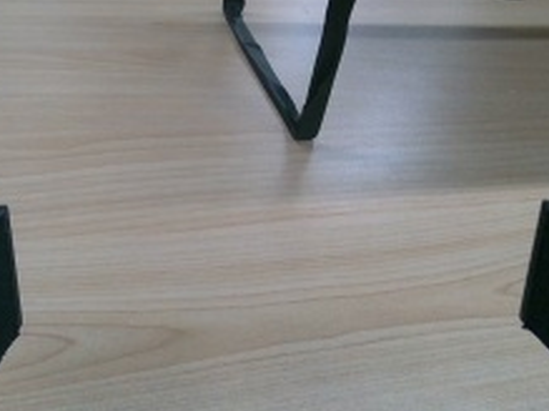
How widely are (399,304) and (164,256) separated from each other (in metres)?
0.10

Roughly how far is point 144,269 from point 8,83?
190 millimetres

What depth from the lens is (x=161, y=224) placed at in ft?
0.83

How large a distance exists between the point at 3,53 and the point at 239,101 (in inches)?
6.85

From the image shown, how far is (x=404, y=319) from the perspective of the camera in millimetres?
233

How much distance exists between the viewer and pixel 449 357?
0.726ft

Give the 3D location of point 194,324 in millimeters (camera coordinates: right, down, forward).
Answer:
(-32, 46, 212)

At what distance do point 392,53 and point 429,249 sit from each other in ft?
0.82

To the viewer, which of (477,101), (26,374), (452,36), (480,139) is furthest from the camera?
(452,36)

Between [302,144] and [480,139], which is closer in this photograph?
[302,144]

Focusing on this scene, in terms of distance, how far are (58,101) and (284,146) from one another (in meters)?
0.14

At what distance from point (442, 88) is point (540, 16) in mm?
279

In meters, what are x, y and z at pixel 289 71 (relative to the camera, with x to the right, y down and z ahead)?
(0.010, -0.101, 0.409)

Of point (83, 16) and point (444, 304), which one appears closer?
point (444, 304)

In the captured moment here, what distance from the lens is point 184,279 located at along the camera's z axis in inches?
9.00

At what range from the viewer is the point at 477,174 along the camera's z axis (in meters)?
0.33

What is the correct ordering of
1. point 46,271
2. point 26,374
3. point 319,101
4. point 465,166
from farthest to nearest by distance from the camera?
point 465,166 → point 319,101 → point 46,271 → point 26,374

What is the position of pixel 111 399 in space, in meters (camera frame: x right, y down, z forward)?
(-0.055, 0.066, 0.180)

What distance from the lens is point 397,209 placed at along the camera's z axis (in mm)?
294

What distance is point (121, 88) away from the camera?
351 millimetres

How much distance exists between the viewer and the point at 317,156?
0.32m

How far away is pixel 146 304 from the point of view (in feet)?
0.70

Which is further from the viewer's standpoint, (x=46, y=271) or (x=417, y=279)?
(x=417, y=279)
